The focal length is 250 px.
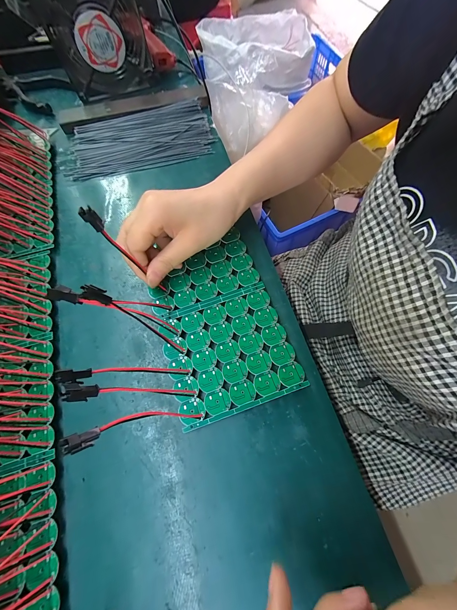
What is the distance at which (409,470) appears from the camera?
0.267 meters

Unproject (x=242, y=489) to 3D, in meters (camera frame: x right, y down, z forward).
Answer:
(0.011, 0.141, 0.193)

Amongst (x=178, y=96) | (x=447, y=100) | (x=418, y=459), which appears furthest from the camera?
(x=178, y=96)

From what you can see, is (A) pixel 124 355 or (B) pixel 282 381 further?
(A) pixel 124 355

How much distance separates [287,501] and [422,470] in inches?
7.02

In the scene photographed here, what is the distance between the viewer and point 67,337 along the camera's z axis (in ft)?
0.802

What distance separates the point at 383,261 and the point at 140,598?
293 mm

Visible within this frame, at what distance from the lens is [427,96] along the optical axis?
7.13 inches

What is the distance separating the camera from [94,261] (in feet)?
0.913

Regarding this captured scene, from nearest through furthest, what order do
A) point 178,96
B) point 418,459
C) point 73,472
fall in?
point 73,472, point 418,459, point 178,96

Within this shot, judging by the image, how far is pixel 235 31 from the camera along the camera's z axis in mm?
1017

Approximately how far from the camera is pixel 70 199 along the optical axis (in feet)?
1.024

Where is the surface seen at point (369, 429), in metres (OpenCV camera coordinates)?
(0.160, 0.141, 0.286)

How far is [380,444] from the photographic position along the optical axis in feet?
0.914

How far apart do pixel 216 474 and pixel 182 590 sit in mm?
70

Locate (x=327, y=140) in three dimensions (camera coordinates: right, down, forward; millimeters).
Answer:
(111, -184, 284)

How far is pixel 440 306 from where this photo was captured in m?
0.153

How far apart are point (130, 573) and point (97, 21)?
568 mm

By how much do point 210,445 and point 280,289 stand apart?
156mm

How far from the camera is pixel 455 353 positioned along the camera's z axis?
0.149 meters

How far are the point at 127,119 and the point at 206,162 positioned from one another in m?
0.133

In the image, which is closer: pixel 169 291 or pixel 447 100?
pixel 447 100
